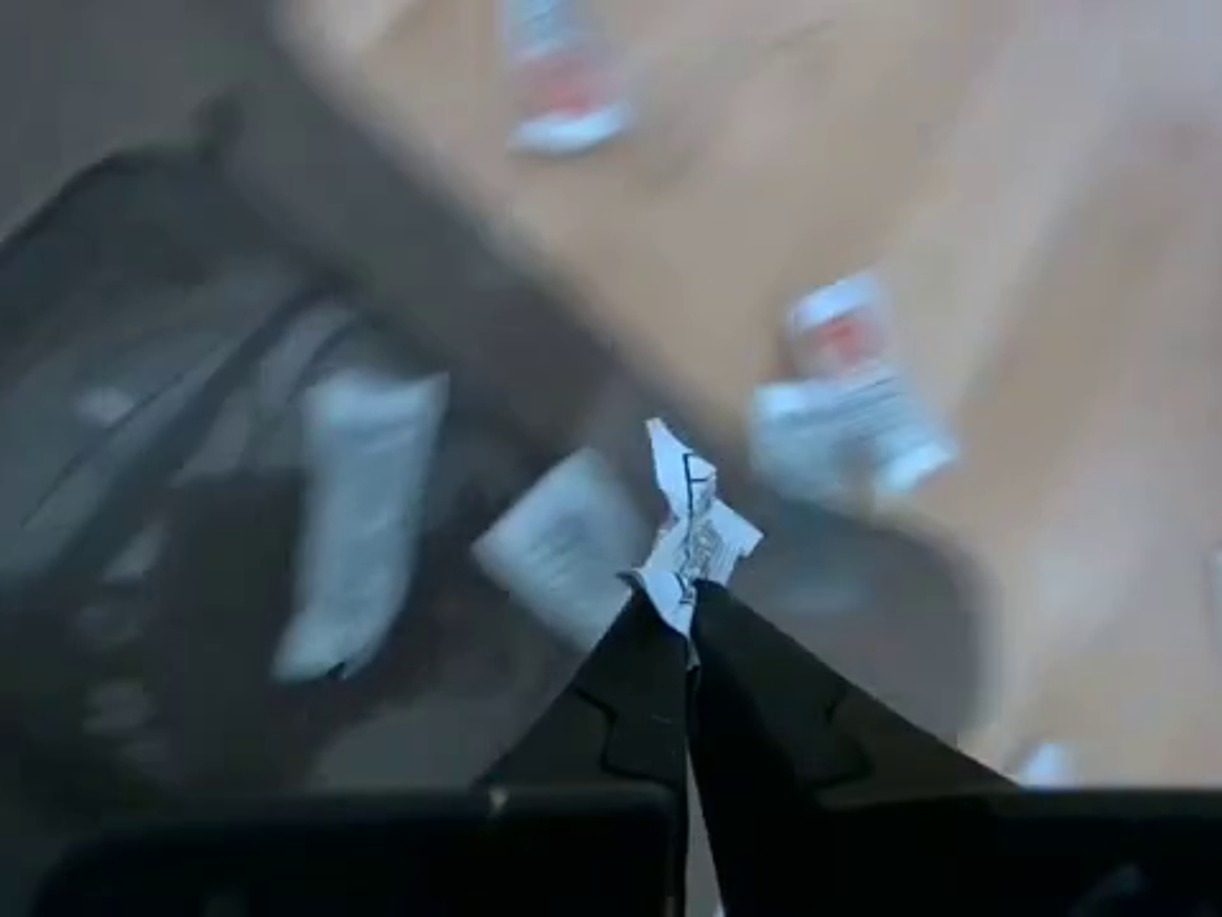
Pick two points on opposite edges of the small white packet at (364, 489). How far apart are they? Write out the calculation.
Physical size ≈ 6.6 cm
Edges: (344, 675), (377, 376)
Size in pixels = √((377 - 344)² + (675 - 376)²) = 301 px
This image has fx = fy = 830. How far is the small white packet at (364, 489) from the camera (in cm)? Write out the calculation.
Depth = focal length × physical size / size in pixels = 830 × 6.6 / 301 = 18.2 cm
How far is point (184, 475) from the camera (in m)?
0.168
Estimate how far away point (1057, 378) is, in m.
0.267
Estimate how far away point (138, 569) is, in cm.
16.4
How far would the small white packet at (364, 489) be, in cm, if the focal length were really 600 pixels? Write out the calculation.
Depth = focal length × physical size / size in pixels = 600 × 6.6 / 301 = 13.2 cm
